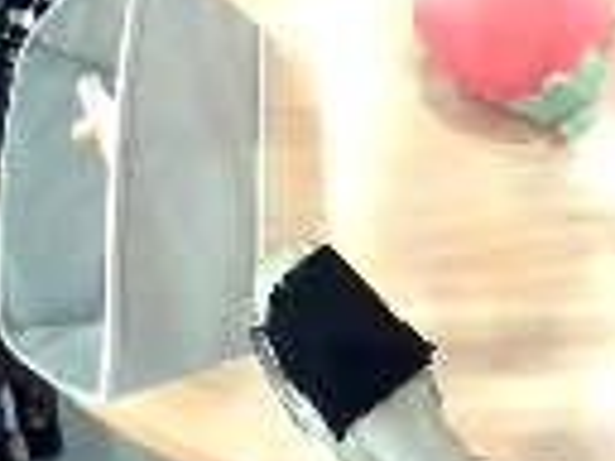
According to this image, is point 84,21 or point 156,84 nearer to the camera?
point 156,84

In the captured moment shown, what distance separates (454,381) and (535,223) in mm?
125

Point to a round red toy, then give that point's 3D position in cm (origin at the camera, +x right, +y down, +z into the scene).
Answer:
(516,2), at (11.2, -11.4, 15.5)

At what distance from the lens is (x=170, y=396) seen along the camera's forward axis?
1.256 feet

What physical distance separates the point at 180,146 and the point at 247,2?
0.229 metres

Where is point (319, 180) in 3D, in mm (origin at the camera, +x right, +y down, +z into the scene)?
(11, -43, 309)

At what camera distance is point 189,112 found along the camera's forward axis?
246 mm

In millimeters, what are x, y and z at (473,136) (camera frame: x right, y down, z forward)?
(122, -66, 253)

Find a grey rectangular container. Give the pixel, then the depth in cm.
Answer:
[141, 170], 20.8 cm

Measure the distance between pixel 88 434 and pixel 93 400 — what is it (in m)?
2.287

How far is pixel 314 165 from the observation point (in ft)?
1.022

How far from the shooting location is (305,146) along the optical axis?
31.6 centimetres

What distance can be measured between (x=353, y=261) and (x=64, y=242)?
32.0 cm

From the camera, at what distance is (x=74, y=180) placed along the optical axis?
36.9 centimetres

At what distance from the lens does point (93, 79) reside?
29.7 centimetres

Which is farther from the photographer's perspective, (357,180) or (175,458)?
(175,458)

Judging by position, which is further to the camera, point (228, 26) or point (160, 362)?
point (228, 26)

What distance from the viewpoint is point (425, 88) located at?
0.268 meters

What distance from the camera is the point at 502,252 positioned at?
0.242m
